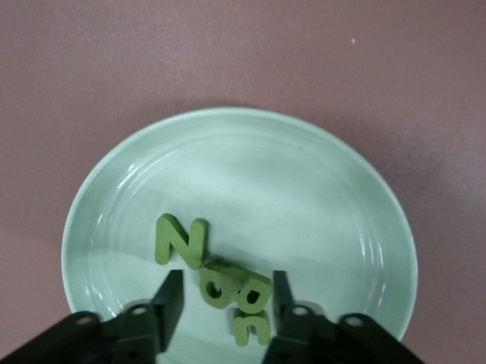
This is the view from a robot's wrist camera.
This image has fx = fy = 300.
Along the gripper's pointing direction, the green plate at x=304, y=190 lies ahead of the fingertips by 1.0 centimeters.
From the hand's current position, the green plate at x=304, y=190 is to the right.
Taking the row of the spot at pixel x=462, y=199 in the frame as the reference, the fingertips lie below it.
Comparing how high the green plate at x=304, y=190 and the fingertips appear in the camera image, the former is higher.
